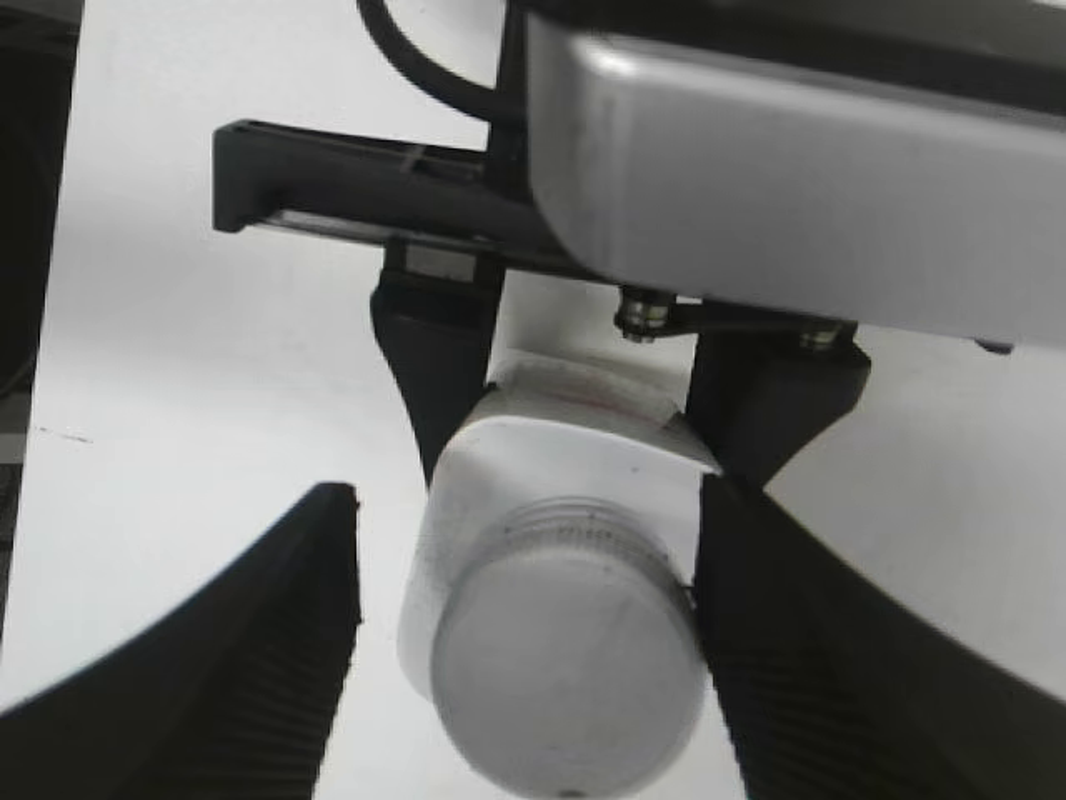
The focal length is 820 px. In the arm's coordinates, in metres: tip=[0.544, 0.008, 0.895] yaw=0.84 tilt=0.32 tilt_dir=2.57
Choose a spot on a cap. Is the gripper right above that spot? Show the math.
Cap: pixel (567, 672)
Where the gripper would land: (529, 540)
Error right in the image ~ 0.006 m
Error up in the image ~ -0.015 m
Image right, in the arm's axes = (cos(yaw), sin(yaw)) = (cos(0.84), sin(0.84)) = (0.667, 0.745)
Image up, in the arm's axes = (-sin(yaw), cos(yaw)) = (-0.745, 0.667)
Move = error right * image right + error up * image up = 0.006 * (0.667, 0.745) + (-0.015) * (-0.745, 0.667) = (0.015, -0.006) m
Goal = tip + move = (0.544, 0.008) + (0.015, -0.006) = (0.559, 0.002) m
Distance to move = sqrt(0.015**2 + (-0.006)**2) = 0.016 m
Lined up (within 0.02 m)? 0.016 < 0.02, so yes
